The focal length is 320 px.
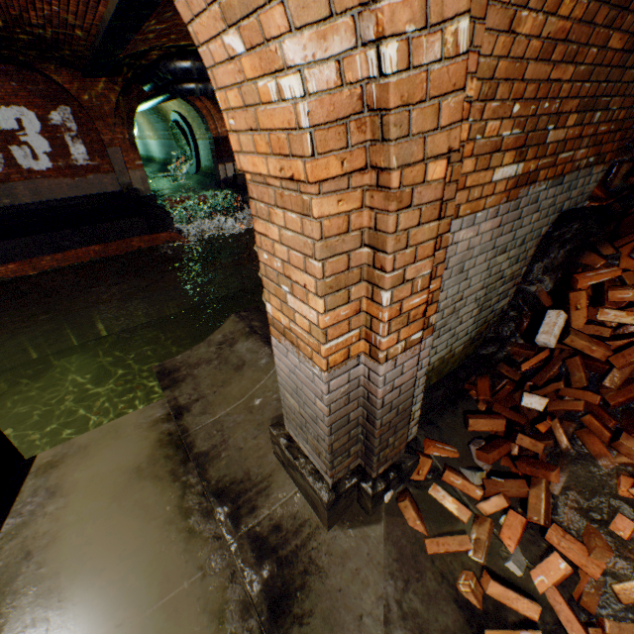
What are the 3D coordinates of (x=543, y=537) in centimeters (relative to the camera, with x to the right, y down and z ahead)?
(170, 166, 238)

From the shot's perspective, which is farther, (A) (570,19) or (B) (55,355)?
(B) (55,355)

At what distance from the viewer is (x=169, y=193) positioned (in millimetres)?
17141

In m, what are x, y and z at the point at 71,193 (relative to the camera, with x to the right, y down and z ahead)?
(-9.47, -4.76, 12.24)

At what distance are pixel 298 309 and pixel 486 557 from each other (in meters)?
2.27

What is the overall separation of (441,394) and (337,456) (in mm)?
1283

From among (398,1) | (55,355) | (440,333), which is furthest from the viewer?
(55,355)

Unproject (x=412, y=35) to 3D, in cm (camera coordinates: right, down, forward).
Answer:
(32, -94, 106)

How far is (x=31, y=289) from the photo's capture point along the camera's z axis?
10914mm

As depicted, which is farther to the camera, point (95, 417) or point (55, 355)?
point (55, 355)

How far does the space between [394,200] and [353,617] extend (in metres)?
2.52

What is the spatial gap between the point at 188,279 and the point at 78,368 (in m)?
5.28

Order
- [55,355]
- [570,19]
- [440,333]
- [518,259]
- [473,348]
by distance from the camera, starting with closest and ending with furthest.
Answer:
1. [570,19]
2. [440,333]
3. [518,259]
4. [473,348]
5. [55,355]

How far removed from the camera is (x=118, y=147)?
1233 cm

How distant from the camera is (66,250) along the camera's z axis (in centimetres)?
1100

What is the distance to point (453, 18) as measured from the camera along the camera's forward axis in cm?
111

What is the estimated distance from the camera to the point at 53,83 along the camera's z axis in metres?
10.8

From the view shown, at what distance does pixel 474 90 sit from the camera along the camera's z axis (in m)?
1.65

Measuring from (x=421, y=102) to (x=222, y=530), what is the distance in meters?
3.10

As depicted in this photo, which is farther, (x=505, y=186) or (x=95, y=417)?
(x=95, y=417)

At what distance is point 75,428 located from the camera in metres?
10.2

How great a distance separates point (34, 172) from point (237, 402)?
535 inches

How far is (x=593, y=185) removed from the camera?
11.0ft
